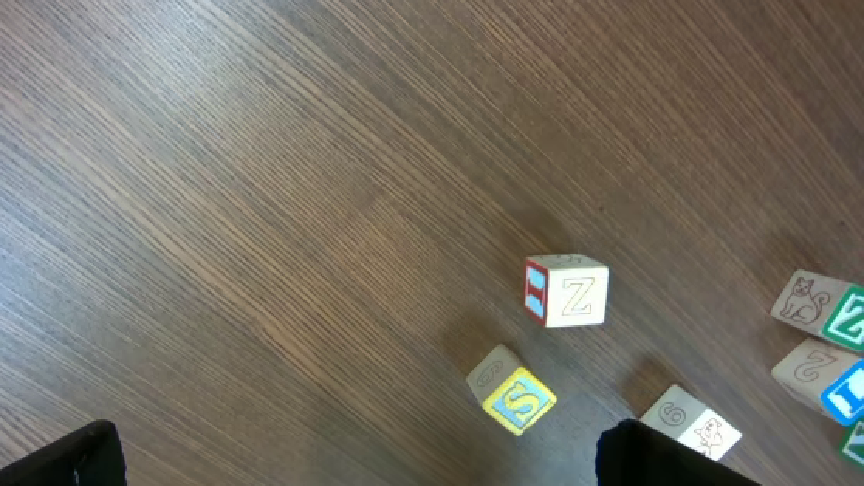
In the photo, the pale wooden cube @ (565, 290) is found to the right of the gripper.
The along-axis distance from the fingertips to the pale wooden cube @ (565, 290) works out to 6 in.
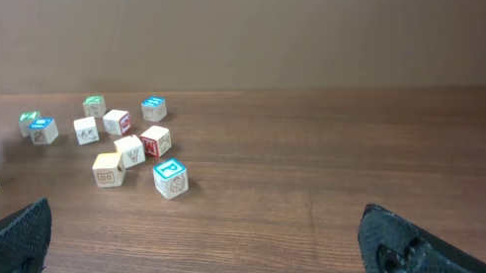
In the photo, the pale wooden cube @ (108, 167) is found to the left of the gripper.
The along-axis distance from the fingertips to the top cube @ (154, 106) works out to 16 in.
